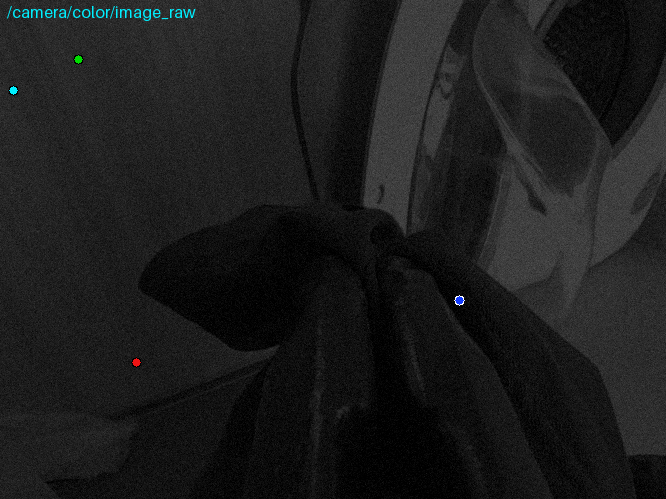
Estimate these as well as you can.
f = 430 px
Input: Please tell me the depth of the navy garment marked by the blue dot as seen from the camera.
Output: 9.1 centimeters.
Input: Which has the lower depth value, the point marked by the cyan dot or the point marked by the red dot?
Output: The point marked by the cyan dot.
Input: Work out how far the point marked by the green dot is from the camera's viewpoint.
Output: 44.0 centimeters.
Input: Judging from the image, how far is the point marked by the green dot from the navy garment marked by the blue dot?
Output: 50.3 centimeters.
